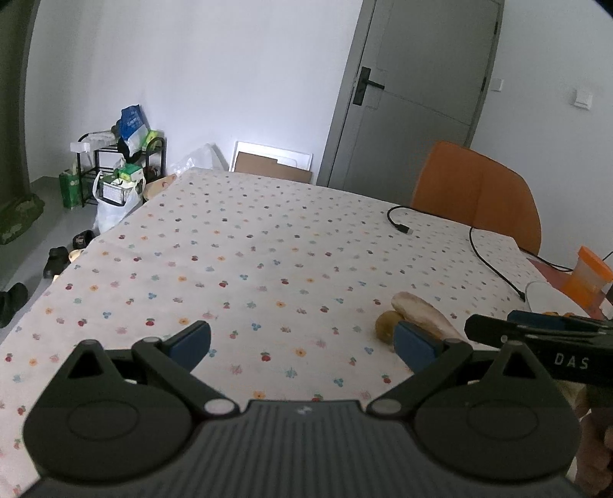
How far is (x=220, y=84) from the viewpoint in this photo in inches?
54.81

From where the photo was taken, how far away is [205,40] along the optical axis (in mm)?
1231

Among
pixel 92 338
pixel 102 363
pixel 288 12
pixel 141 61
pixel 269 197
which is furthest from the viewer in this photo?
pixel 141 61

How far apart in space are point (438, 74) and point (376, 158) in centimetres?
67.6

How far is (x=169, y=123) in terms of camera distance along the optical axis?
1504 millimetres

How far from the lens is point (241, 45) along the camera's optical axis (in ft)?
4.157

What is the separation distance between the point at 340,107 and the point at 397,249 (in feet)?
4.517

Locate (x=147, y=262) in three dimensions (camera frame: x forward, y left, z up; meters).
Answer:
(0.239, 0.148, -0.006)

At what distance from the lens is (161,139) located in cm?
150.4

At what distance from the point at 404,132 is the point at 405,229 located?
1.364m

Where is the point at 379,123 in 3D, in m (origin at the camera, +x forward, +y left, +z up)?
(1.494, -0.432, 0.772)

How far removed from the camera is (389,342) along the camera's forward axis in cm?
22.3

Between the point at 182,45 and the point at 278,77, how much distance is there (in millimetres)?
646

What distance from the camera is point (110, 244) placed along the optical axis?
0.244 meters

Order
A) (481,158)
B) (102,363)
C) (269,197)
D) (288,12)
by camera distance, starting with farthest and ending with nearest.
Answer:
(288,12)
(481,158)
(269,197)
(102,363)

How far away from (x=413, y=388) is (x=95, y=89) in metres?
2.258

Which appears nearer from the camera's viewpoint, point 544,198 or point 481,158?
point 481,158

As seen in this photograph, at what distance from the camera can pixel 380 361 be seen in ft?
0.673

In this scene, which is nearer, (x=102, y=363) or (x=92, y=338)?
(x=102, y=363)

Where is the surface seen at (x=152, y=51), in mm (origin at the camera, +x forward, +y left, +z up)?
(1227, 943, 1266)

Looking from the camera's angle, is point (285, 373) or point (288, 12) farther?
point (288, 12)

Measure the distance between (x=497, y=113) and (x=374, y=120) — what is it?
76.2cm

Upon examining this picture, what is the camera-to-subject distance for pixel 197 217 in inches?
12.96
